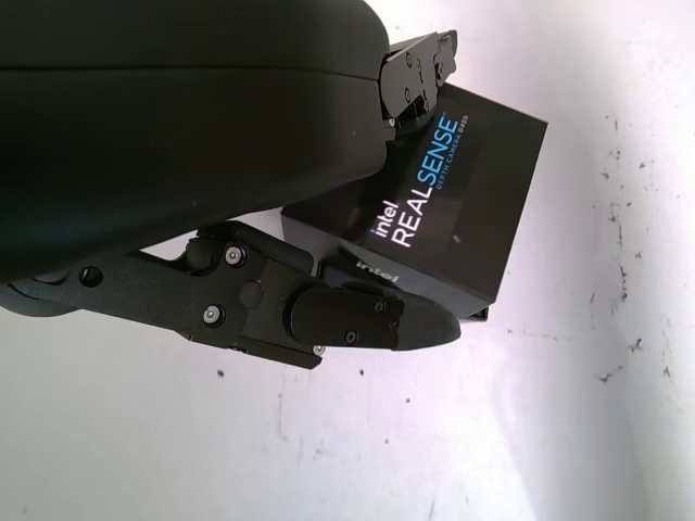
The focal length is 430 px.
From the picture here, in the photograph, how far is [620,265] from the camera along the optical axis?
19.2cm

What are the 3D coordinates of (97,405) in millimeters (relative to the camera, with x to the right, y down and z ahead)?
(-98, 59, 166)

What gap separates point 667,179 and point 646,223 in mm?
26

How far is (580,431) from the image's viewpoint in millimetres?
176

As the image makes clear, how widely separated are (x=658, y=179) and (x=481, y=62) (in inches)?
4.01

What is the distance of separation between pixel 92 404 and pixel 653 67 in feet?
0.998

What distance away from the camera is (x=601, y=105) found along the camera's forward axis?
209mm

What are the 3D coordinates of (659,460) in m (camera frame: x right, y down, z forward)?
(0.131, 0.085, 0.176)

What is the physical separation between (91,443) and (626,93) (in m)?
0.288

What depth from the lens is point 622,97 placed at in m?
0.211

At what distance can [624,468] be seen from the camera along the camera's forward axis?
0.175 m

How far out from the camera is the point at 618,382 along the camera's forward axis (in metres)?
0.181

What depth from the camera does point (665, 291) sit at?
19.0 centimetres

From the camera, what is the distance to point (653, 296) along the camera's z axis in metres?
0.189

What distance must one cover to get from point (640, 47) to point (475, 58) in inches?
3.53

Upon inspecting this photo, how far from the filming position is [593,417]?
0.178 metres

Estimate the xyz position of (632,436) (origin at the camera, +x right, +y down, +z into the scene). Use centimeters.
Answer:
(12.0, 7.6, 17.7)

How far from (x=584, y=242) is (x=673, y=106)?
3.52 inches
